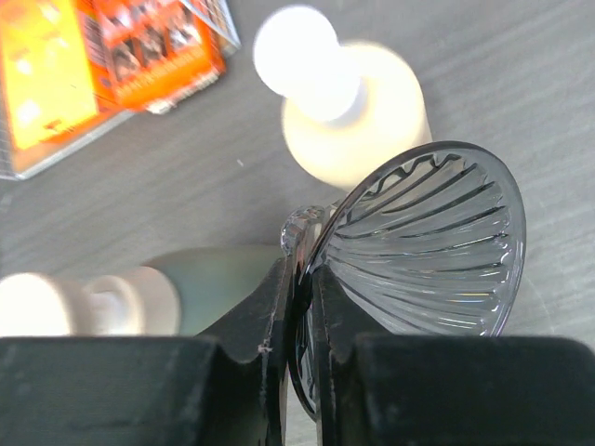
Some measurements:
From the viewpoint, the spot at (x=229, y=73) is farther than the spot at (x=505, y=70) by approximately 0.084 m.
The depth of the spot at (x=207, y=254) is 0.247 m.
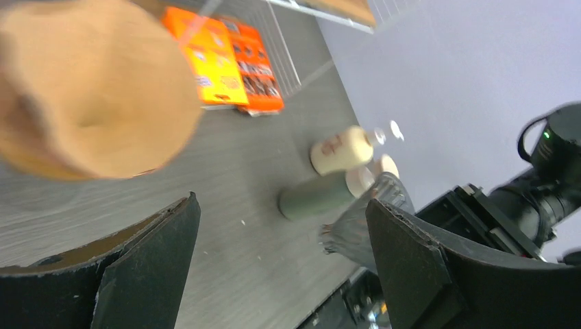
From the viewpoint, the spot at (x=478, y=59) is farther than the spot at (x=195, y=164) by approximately 0.252 m.
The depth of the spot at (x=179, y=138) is 0.193 m.
